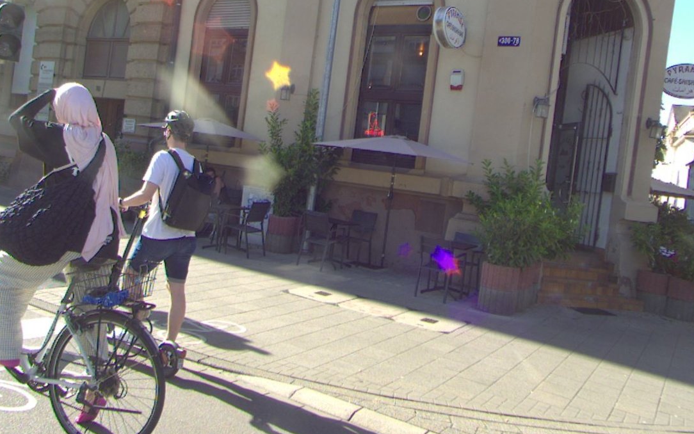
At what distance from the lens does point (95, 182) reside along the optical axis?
322 cm

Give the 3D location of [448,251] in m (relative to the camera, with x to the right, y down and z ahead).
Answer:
(1.35, 0.43, 8.47)

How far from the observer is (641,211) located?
410 inches

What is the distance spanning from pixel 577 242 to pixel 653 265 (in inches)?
74.0

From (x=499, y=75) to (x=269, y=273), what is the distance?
4629 millimetres

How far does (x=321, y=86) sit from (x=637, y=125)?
18.1ft

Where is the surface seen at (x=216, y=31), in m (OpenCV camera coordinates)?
(-2.82, -3.85, 13.37)

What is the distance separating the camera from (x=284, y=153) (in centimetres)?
1128

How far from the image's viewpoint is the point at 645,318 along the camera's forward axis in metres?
9.65

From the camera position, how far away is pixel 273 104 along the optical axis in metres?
12.4

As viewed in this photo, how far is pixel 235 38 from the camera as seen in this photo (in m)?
13.1

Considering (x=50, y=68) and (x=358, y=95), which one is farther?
(x=50, y=68)

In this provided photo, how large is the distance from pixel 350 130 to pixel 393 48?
6.72 ft

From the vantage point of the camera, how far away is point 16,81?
57.0 feet

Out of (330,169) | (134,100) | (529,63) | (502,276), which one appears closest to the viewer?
(502,276)

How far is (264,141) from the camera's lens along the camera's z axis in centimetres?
1242

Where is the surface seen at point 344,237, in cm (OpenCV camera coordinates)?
(-5, 33, 1083)

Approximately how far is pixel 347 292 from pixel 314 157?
312 cm

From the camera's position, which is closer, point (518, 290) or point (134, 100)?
point (518, 290)

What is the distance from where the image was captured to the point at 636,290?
34.3 feet

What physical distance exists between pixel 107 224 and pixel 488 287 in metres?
5.97

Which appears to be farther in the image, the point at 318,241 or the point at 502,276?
the point at 318,241

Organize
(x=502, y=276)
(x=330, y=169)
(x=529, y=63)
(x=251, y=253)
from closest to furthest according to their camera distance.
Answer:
(x=502, y=276) < (x=529, y=63) < (x=251, y=253) < (x=330, y=169)
